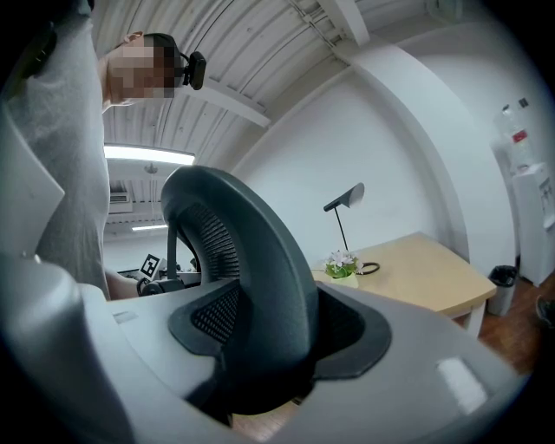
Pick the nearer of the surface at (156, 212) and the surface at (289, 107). The surface at (289, 107).
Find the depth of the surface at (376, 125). About 35.6 in.
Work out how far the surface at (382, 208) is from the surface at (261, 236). About 51.4 in.
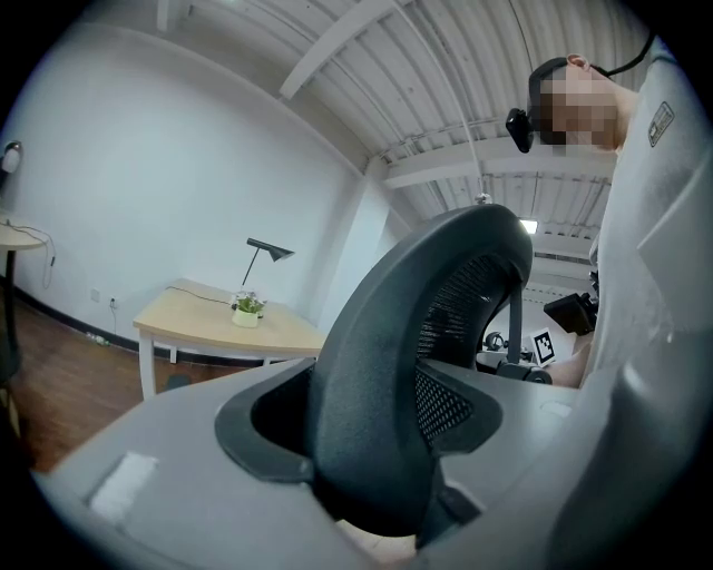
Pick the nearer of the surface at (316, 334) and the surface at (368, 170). The surface at (316, 334).
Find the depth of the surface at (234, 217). About 46.7 in.
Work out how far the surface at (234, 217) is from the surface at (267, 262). About 19.6 in.
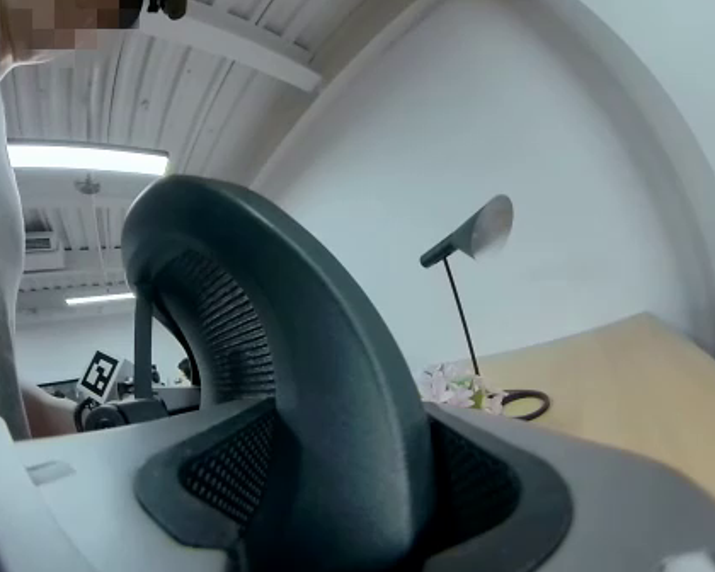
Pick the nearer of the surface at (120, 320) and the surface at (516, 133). The surface at (516, 133).
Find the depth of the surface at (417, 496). About 2.6 in.
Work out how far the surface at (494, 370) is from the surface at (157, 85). About 100.0 in.
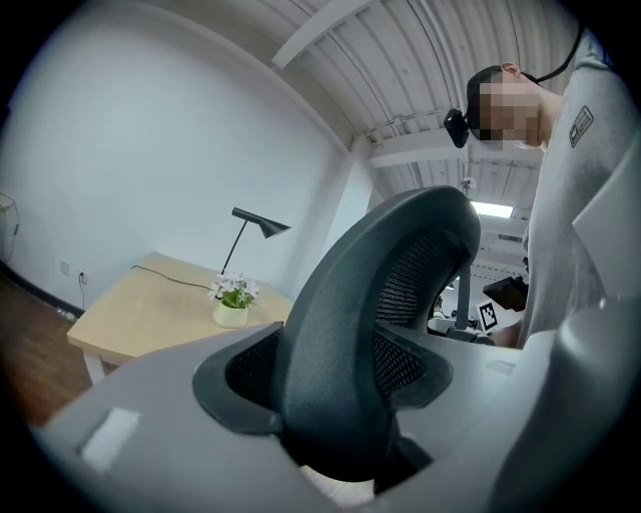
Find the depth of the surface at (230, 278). About 18.7 in.
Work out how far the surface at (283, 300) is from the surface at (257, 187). About 37.3 in.
